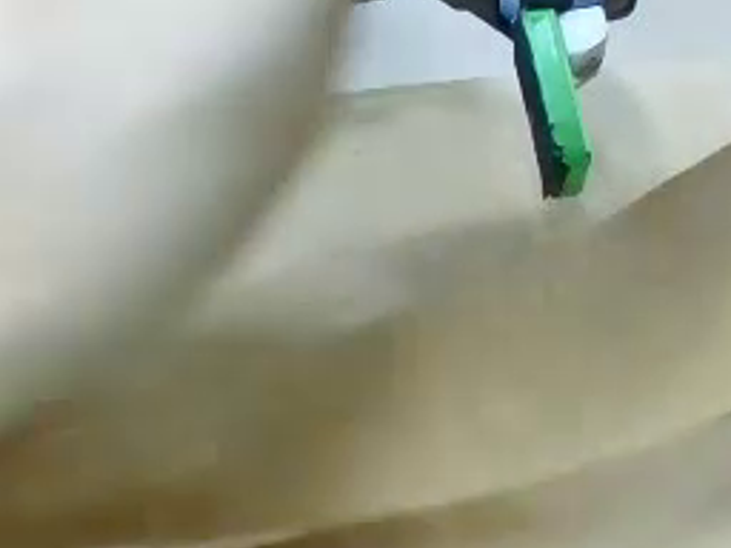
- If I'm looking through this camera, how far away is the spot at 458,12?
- 51.7 centimetres.
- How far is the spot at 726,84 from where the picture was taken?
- 44.6 centimetres.
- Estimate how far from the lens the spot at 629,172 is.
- 40.1 centimetres.
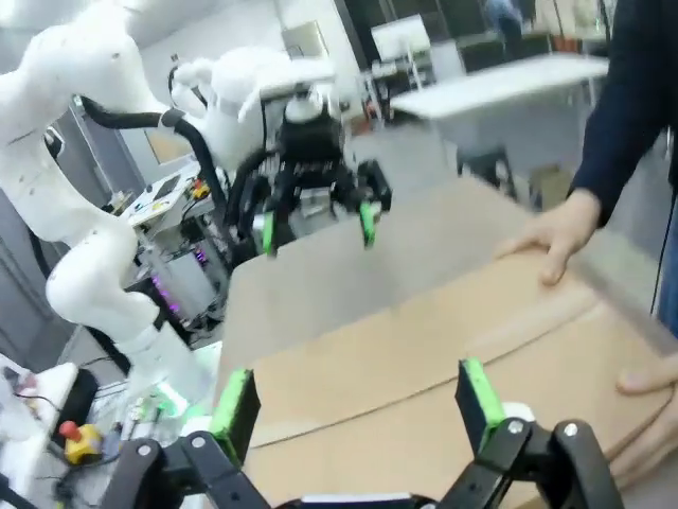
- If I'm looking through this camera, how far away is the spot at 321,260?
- 74.2 centimetres.
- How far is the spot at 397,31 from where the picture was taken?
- 412.0 centimetres.
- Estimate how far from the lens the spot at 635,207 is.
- 177.6 centimetres.
